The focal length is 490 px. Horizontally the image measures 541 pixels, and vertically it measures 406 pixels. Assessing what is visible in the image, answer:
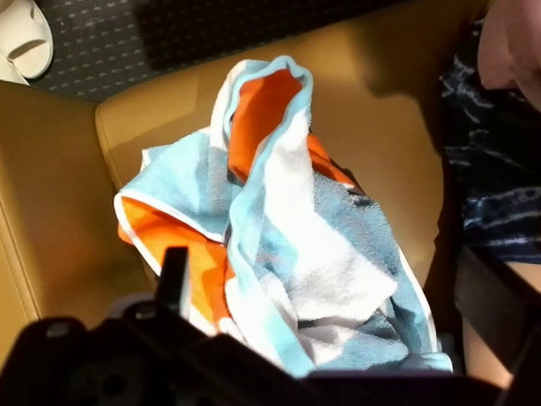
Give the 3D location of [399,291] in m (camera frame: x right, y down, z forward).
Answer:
(0.145, 0.101, 0.570)

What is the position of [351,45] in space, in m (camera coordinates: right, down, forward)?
(0.093, -0.182, 0.588)

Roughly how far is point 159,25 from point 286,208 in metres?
0.691

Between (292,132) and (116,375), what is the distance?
37.6cm

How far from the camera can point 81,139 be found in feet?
1.759

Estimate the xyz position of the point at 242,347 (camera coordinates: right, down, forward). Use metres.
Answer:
(-0.006, 0.028, 0.095)

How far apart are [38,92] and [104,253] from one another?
0.573 feet

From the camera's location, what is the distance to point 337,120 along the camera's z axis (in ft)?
1.922

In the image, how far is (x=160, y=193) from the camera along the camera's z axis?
501 mm

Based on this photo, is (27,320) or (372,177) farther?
(372,177)

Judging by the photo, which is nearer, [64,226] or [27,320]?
[27,320]

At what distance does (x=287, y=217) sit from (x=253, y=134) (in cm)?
8.7

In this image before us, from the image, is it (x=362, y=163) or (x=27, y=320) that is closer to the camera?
(x=27, y=320)

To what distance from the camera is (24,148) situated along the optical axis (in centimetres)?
40.1

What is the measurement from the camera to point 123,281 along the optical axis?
21.50 inches

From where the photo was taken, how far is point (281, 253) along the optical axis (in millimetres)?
493

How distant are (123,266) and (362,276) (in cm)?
26.9

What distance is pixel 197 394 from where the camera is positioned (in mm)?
89

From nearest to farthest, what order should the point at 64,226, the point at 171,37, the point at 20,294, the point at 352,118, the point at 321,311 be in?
1. the point at 20,294
2. the point at 64,226
3. the point at 321,311
4. the point at 352,118
5. the point at 171,37

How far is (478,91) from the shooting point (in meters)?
0.527

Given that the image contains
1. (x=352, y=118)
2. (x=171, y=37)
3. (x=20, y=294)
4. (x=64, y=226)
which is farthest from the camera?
(x=171, y=37)

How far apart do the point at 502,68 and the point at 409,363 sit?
300 millimetres

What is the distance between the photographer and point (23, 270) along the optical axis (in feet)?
1.194
